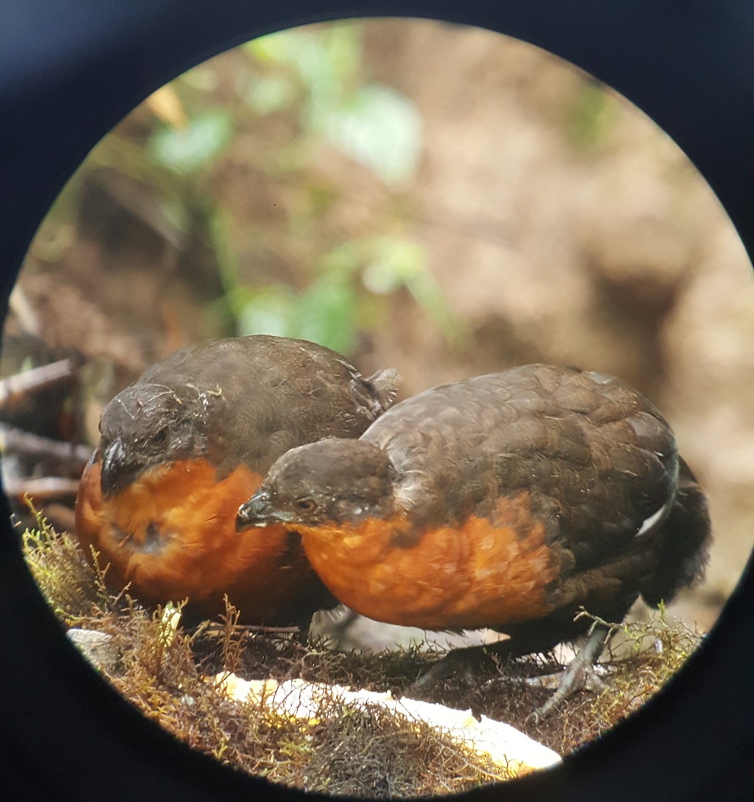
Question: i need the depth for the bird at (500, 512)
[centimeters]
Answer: It's 50.6 cm away.

